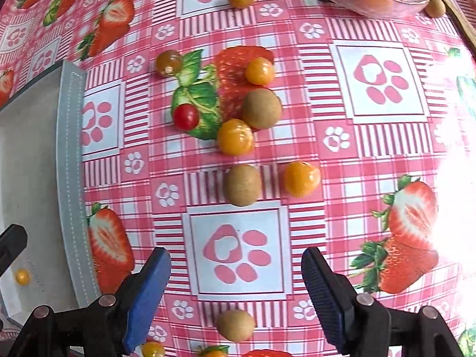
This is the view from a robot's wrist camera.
### Is the measured width of the yellow-orange tomato seen at 235,140 below 0.46 in? True or false?
false

### Quick one: the small yellow tomato seen at 301,177 narrower than 0.4 in? True or false?
false

